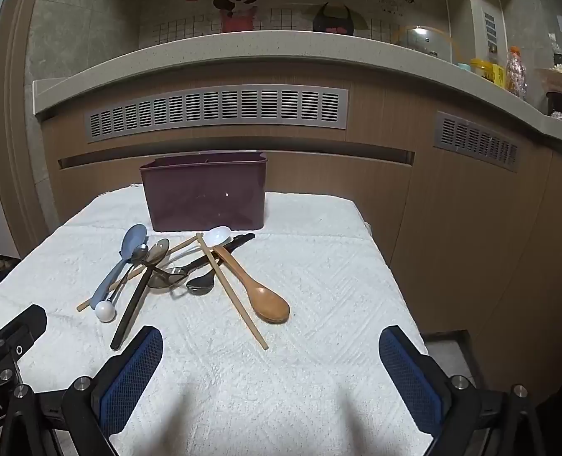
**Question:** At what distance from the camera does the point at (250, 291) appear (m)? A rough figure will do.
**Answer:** 0.25 metres

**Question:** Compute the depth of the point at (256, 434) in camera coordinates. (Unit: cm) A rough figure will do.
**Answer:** 13 centimetres

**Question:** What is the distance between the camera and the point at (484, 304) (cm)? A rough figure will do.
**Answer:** 63 centimetres

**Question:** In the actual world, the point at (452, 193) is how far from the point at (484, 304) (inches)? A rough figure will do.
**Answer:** 18 inches

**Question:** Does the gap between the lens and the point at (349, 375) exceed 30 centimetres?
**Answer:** no

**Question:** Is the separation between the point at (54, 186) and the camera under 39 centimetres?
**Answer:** no

